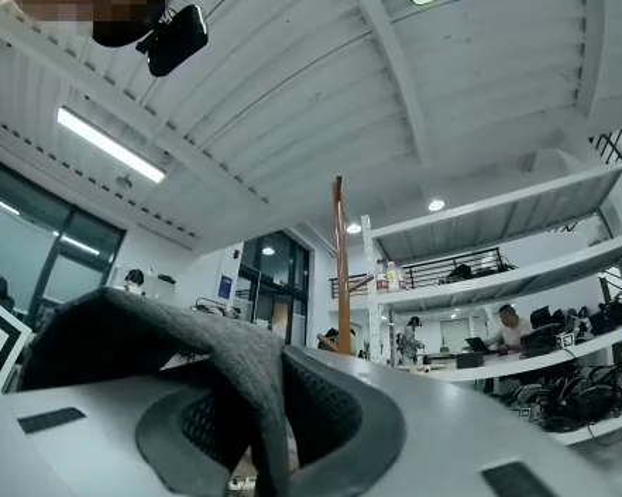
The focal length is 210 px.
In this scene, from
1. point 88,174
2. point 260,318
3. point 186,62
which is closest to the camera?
point 186,62

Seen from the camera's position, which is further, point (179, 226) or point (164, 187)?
point (179, 226)

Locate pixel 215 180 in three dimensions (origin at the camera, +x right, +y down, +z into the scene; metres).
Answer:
(-1.014, -0.739, 2.055)

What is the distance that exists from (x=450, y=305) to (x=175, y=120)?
2.817 meters

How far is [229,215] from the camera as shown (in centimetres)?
295.5

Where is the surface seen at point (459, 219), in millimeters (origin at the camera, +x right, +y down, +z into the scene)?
(916, -168, 1210)

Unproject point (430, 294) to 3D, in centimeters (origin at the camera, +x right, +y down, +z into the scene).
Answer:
(62.7, 23.8, 105.9)

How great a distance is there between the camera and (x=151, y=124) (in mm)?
1449

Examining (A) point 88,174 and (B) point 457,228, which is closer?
(B) point 457,228

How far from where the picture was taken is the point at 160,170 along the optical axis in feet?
5.501

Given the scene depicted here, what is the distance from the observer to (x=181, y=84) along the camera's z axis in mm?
1276

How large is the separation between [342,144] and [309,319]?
623.5 centimetres

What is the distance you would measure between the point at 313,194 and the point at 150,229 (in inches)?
108.52

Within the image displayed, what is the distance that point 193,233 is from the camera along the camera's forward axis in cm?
346.6

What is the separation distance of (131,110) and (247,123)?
1.109 meters

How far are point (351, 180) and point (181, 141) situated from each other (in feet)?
6.019

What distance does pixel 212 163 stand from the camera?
2024 millimetres

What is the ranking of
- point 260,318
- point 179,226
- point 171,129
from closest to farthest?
point 171,129 < point 179,226 < point 260,318

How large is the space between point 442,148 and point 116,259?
4.429m

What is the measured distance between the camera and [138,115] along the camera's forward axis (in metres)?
1.343

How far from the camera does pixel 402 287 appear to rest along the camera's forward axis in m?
1.205

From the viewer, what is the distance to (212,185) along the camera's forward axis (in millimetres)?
2400
